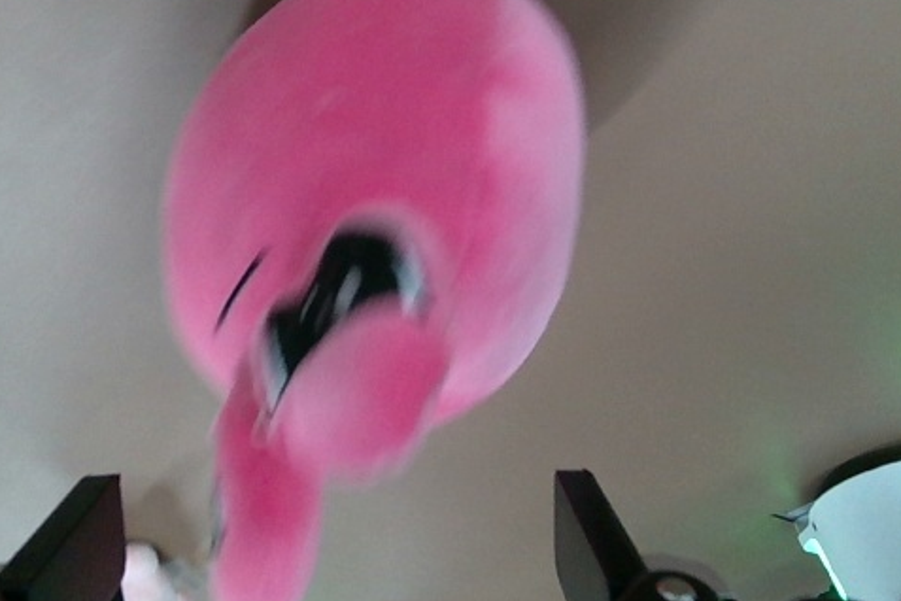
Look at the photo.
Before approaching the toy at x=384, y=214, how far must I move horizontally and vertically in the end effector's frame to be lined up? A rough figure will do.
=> 1 centimetre to the right, 6 centimetres up
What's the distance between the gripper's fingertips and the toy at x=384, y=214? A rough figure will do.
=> 6 centimetres
